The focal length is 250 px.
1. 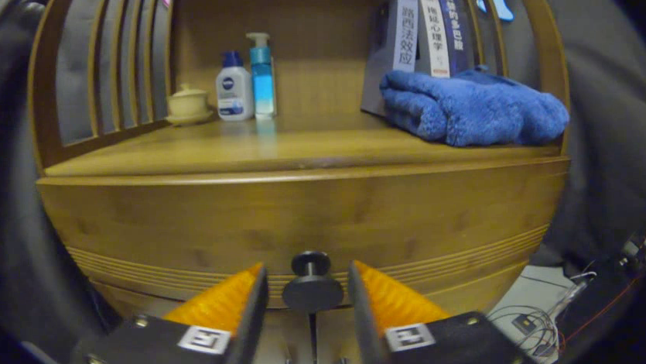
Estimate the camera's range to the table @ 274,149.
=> 7.0 in
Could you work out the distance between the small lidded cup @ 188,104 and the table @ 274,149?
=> 11.5 in
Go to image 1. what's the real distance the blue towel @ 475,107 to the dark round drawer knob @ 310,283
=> 7.1 in
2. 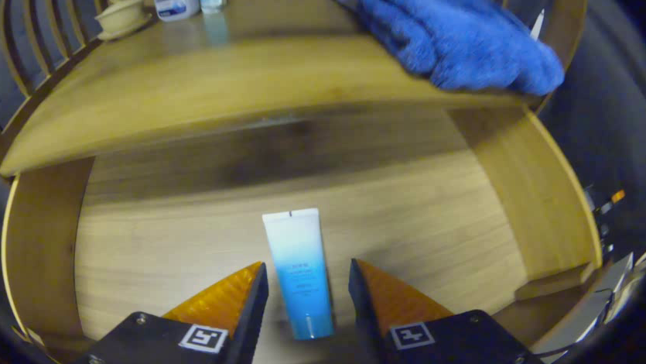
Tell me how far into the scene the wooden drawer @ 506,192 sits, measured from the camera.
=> 9.0 in
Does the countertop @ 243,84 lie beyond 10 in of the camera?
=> No
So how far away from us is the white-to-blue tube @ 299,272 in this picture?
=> 6.3 in
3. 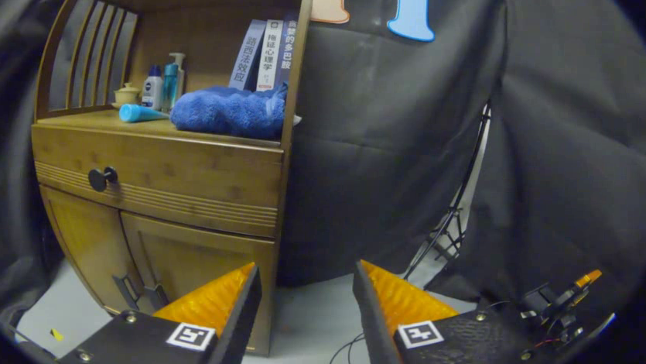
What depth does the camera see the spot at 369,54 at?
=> 25.6 in
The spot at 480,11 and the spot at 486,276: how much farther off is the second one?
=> 8.9 in
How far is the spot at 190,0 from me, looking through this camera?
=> 17.5 in
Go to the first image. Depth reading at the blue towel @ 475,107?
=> 6.3 in
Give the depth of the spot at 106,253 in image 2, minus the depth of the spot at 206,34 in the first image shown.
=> -9.1 in
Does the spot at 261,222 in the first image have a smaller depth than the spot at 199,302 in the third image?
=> No
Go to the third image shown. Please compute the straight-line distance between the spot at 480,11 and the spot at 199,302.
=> 43.3 in
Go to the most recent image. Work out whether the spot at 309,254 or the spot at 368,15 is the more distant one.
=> The spot at 309,254
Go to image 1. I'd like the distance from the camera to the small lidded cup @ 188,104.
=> 14.3 in
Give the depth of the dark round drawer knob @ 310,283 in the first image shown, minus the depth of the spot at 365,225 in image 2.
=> -3.2 in
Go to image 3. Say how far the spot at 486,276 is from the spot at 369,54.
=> 39.8 in
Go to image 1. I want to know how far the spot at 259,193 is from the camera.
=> 5.8 in
